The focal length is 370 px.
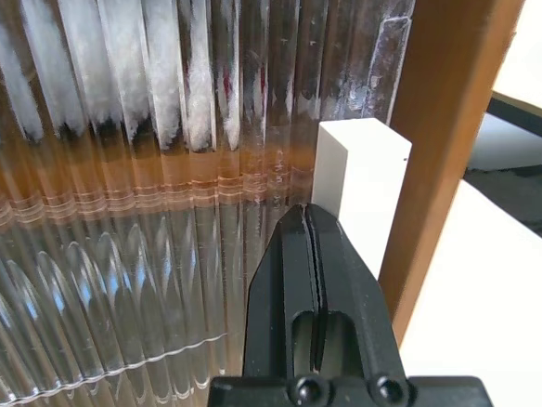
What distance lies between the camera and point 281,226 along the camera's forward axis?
0.298 feet

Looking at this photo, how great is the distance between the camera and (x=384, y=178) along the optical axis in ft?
0.304

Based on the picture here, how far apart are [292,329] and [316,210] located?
0.122 feet

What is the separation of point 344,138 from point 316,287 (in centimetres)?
3.9

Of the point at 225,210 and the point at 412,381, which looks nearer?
the point at 412,381

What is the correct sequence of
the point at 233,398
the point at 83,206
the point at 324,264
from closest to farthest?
the point at 233,398 < the point at 324,264 < the point at 83,206

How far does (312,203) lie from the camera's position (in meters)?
0.113

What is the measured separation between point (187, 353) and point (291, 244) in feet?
0.327

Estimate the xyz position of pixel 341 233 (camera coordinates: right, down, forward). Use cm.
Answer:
(1.7, 0.7, 8.8)

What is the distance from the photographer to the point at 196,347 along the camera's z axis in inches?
5.93

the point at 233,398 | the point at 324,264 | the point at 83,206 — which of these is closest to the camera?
the point at 233,398

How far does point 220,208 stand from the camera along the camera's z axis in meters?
0.125

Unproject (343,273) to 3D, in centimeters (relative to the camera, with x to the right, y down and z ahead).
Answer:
(1.5, 1.4, 7.5)

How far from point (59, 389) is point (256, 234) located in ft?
0.324

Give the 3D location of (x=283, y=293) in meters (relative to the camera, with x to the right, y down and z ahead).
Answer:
(0.002, 0.018, 0.072)

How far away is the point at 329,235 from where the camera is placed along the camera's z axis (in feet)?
0.282

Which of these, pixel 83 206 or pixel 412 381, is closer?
pixel 412 381

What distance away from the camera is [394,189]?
0.315 ft

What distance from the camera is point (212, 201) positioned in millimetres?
125

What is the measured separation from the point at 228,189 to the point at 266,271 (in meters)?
0.051

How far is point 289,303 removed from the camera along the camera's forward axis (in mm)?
70

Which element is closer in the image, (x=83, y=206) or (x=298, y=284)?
(x=298, y=284)

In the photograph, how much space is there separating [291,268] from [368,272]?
1.6cm
